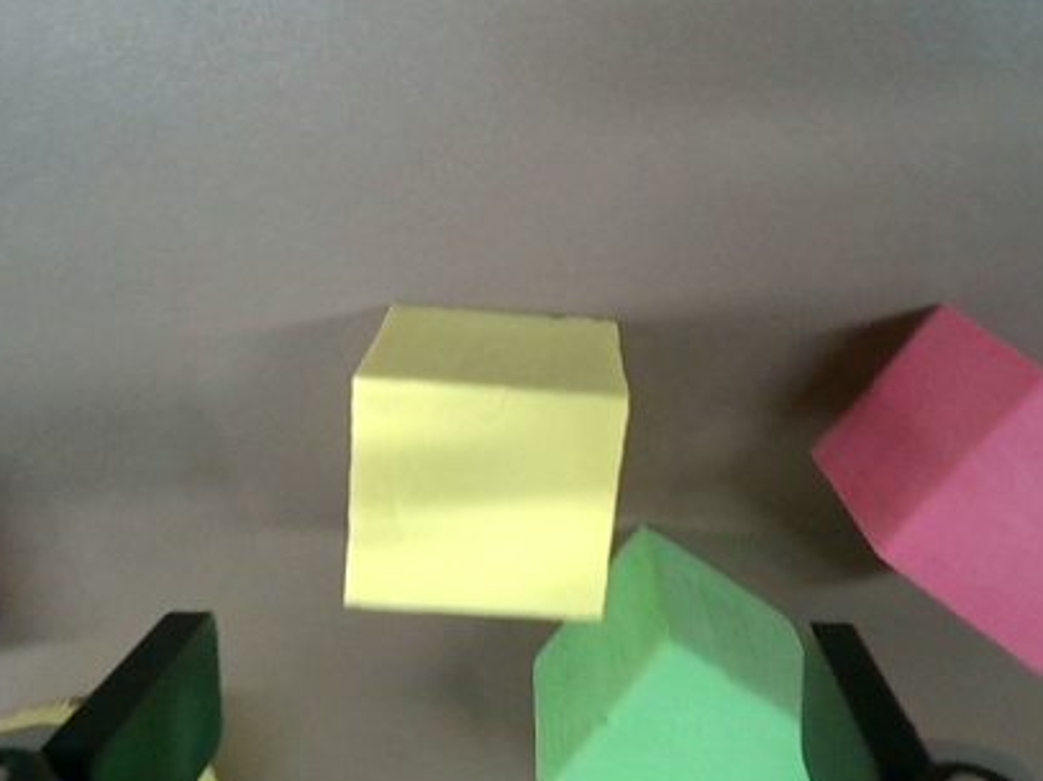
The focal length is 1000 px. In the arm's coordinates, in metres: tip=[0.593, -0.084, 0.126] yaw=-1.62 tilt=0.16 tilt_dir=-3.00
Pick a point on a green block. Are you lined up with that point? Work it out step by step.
Green block: pixel (665, 697)
Spot straight below the gripper: (520, 485)
Gap right in the picture ≈ 0.035 m
Gap up in the picture ≈ -0.061 m
Picture right, in the arm's axes = (cos(yaw), sin(yaw)) = (cos(-1.62), sin(-1.62)) = (-0.049, -0.999)
Picture up, in the arm's axes = (-sin(yaw), cos(yaw)) = (0.999, -0.049)
Move = gap right × picture right + gap up × picture up = 0.035 × (-0.049, -0.999) + (-0.061) × (0.999, -0.049) = (-0.063, -0.032) m
Target = tip + move = (0.593, -0.084) + (-0.063, -0.032) = (0.530, -0.116) m
Length of the move = √((-0.063)² + (-0.032)²) = 0.071 m
Lined up (within 0.02 m)? 0.071 ≥ 0.02, so no
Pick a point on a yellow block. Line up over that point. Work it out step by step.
Yellow block: pixel (490, 416)
Spot straight below the gripper: (520, 485)
Gap right in the picture ≈ -0.006 m
Gap up in the picture ≈ 0.018 m
Picture right, in the arm's axes = (cos(yaw), sin(yaw)) = (cos(-1.62), sin(-1.62)) = (-0.049, -0.999)
Picture up, in the arm's axes = (-sin(yaw), cos(yaw)) = (0.999, -0.049)
Move = gap right × picture right + gap up × picture up = -0.006 × (-0.049, -0.999) + 0.018 × (0.999, -0.049) = (0.018, 0.005) m
Target = tip + move = (0.593, -0.084) + (0.018, 0.005) = (0.611, -0.079) m
Length of the move = √(0.018² + 0.005²) = 0.019 m
Lined up to begin with (within 0.02 m)? 0.019 < 0.02, so yes
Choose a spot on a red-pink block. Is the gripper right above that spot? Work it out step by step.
Red-pink block: pixel (980, 477)
Spot straight below the gripper: (520, 485)
Gap right in the picture ≈ 0.110 m
Gap up in the picture ≈ -0.003 m
Picture right, in the arm's axes = (cos(yaw), sin(yaw)) = (cos(-1.62), sin(-1.62)) = (-0.049, -0.999)
Picture up, in the arm's axes = (-sin(yaw), cos(yaw)) = (0.999, -0.049)
Move = gap right × picture right + gap up × picture up = 0.110 × (-0.049, -0.999) + (-0.003) × (0.999, -0.049) = (-0.008, -0.110) m
Target = tip + move = (0.593, -0.084) + (-0.008, -0.110) = (0.585, -0.194) m
Length of the move = √((-0.008)² + (-0.110)²) = 0.110 m
Lined up (within 0.02 m)? 0.110 ≥ 0.02, so no
